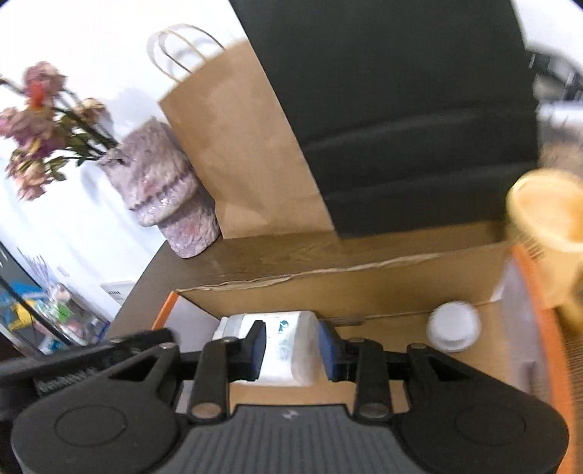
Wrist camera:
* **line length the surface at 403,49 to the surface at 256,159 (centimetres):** 22.5
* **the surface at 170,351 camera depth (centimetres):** 8.2
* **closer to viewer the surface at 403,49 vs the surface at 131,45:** surface at 403,49
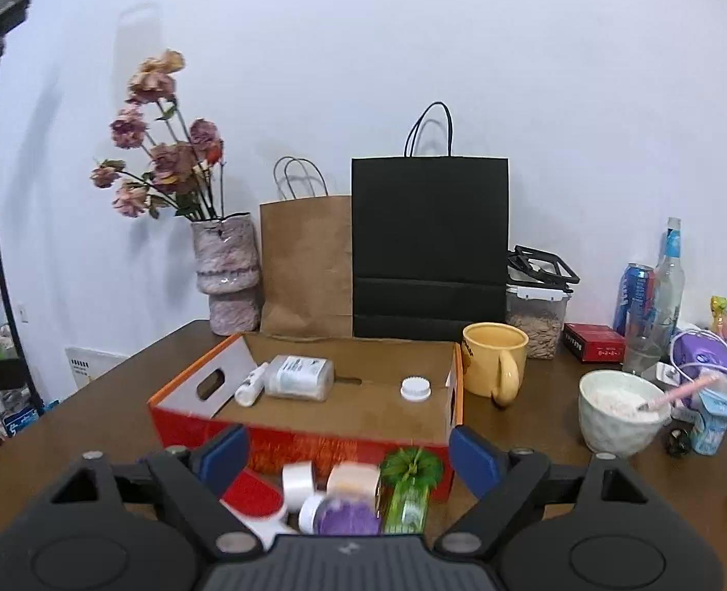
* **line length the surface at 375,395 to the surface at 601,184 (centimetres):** 54.8
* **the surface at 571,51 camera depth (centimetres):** 52.6
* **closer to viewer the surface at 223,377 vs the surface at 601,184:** surface at 223,377
